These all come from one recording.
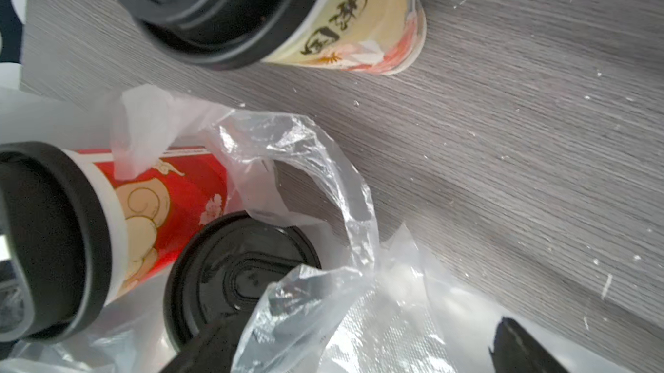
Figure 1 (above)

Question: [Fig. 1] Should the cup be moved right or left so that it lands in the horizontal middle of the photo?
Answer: right

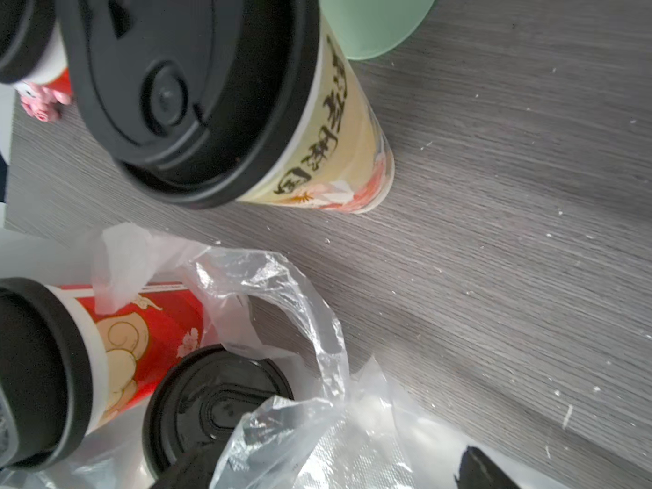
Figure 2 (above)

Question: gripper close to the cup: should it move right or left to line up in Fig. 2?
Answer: left

